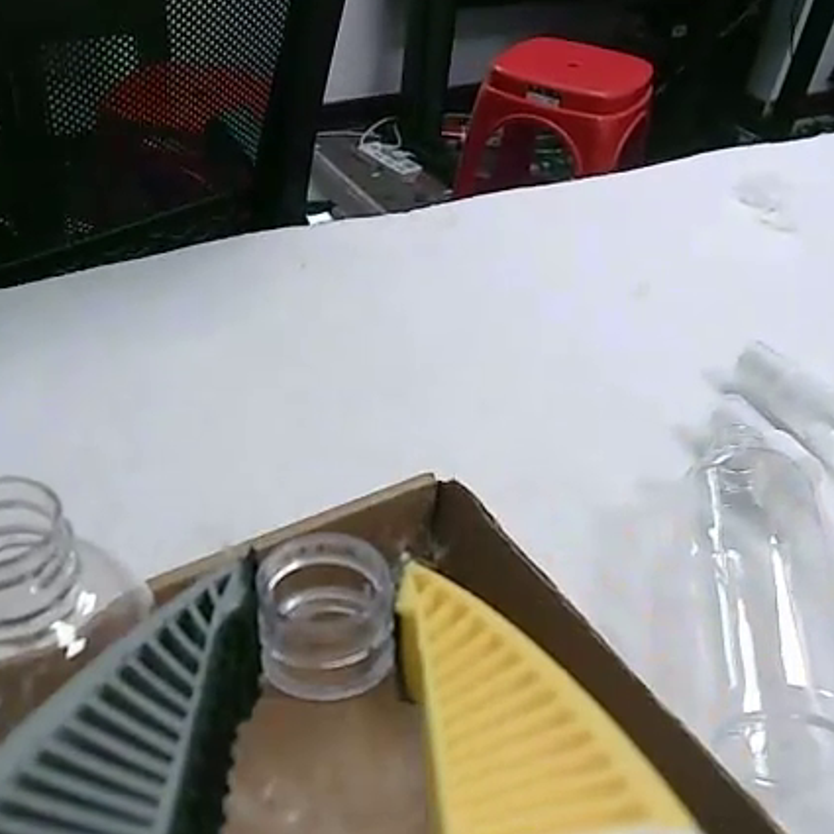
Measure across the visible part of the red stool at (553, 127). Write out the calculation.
Actual span ≈ 31.0 cm
Edges: (474, 110), (641, 146)
Span in pixels = √((641 − 474)² + (146 − 110)²) = 171 px
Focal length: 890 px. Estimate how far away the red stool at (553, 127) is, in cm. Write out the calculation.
Depth = focal length × actual span ÷ span in pixels = 890 × 31.0 ÷ 171 = 161.3 cm
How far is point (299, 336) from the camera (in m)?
0.33
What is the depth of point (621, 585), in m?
0.26
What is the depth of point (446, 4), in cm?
195.8
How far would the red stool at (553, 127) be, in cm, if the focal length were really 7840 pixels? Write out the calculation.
Depth = focal length × actual span ÷ span in pixels = 7840 × 31.0 ÷ 171 = 1421.3 cm
